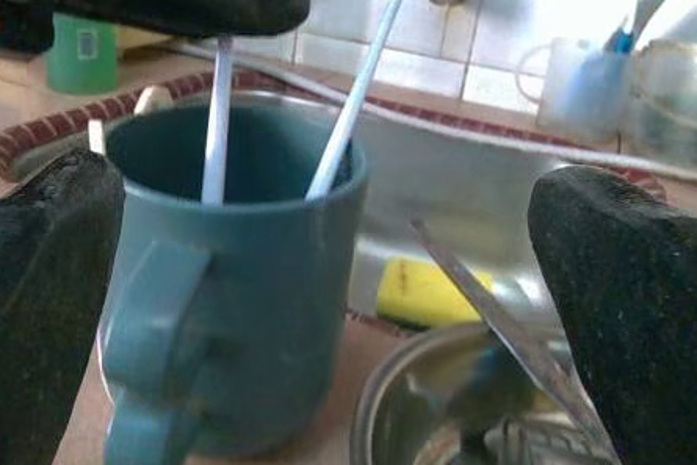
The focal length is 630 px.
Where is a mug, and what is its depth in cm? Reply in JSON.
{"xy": [231, 298], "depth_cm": 15.3}
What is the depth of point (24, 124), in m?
0.458
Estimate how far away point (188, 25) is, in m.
0.178
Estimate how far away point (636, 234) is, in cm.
7.3
